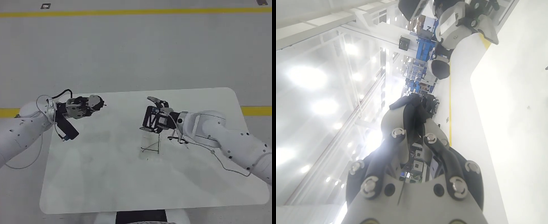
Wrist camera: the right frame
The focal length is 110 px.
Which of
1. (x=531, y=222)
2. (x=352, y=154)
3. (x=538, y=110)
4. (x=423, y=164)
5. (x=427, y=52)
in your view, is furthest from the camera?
(x=352, y=154)

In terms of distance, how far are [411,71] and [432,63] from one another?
7.292 m

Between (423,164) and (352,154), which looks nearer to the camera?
(423,164)

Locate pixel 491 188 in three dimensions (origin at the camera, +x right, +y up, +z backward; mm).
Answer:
(798, -771, -1142)

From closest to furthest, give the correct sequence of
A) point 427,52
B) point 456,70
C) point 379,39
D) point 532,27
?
1. point 532,27
2. point 456,70
3. point 427,52
4. point 379,39

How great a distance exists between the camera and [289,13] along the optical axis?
471.3 centimetres

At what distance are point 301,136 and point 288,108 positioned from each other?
8.046ft

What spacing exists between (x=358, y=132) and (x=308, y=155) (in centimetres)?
395.4

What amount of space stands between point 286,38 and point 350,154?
439.19 inches

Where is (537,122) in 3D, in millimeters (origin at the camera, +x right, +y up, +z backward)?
(328, -26, -287)

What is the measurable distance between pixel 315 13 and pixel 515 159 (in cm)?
869.1

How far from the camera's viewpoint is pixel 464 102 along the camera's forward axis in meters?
2.303

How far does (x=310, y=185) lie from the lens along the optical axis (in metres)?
10.255

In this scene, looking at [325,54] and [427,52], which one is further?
[325,54]

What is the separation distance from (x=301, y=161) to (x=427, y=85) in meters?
10.791

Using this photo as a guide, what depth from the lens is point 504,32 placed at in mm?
531

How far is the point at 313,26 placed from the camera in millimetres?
4918

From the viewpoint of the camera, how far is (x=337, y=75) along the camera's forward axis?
8.677 m

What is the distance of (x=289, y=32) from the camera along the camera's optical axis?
13.707 feet

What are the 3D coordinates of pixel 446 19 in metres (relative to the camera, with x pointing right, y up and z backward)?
(0.073, 0.194, -0.230)

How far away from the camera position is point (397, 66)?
1040.1 centimetres

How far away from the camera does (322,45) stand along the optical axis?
701.6cm

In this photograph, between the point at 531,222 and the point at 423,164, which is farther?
the point at 423,164
